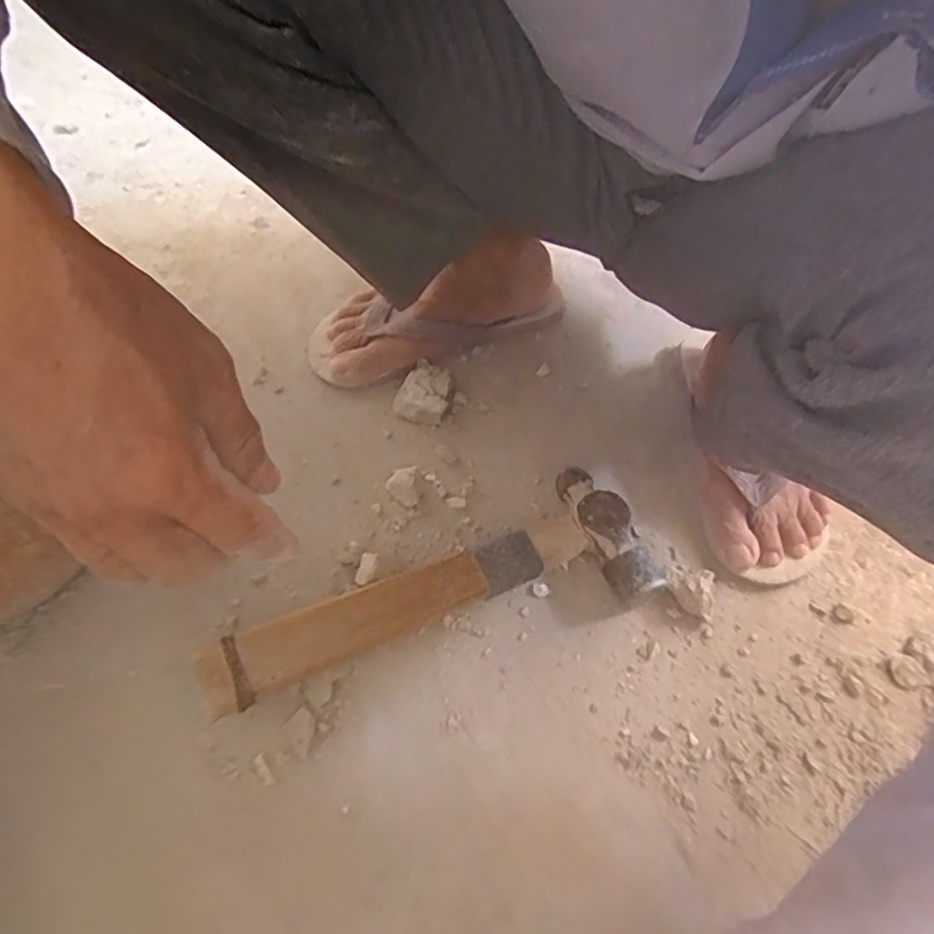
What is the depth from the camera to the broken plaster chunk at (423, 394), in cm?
53.0
